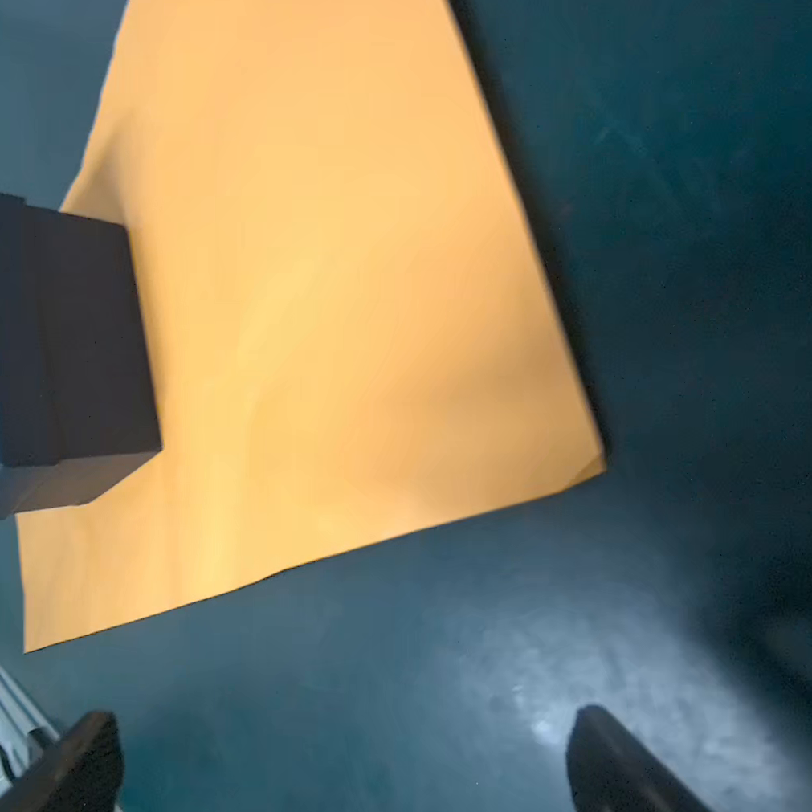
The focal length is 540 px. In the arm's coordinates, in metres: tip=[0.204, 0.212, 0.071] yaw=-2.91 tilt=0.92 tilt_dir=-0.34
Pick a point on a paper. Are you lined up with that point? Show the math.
Paper: pixel (374, 397)
Spot straight below the gripper: (518, 647)
Error right in the image ≈ -0.046 m
Error up in the image ≈ 0.060 m
Image right, in the arm's axes = (cos(yaw), sin(yaw)) = (cos(-2.91), sin(-2.91)) = (-0.973, -0.230)
Image up, in the arm's axes = (-sin(yaw), cos(yaw)) = (0.230, -0.973)
Move = error right · image right + error up · image up = -0.046 · (-0.973, -0.230) + 0.060 · (0.230, -0.973) = (0.059, -0.048) m
Target = tip + move = (0.204, 0.212) + (0.059, -0.048) = (0.263, 0.164) m
Length of the move = √(0.059² + (-0.048)²) = 0.076 m
Lined up (within 0.02 m)? 0.076 ≥ 0.02, so no
